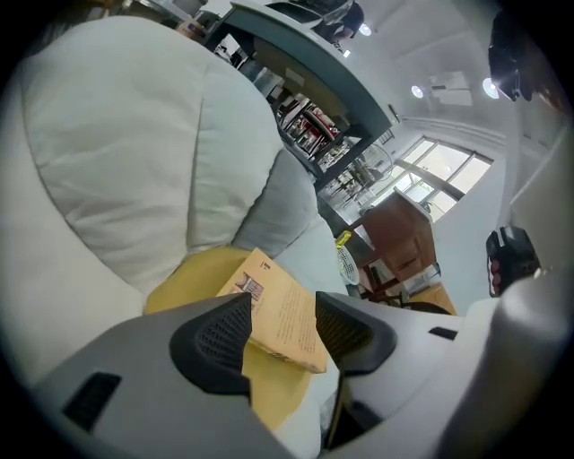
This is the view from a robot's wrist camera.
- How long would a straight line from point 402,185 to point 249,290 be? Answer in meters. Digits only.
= 5.763
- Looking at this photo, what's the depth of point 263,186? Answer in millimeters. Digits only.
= 302
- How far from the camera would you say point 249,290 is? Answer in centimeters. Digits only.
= 20.7
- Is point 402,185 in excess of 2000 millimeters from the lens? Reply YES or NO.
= YES
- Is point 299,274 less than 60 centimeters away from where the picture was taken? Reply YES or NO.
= YES
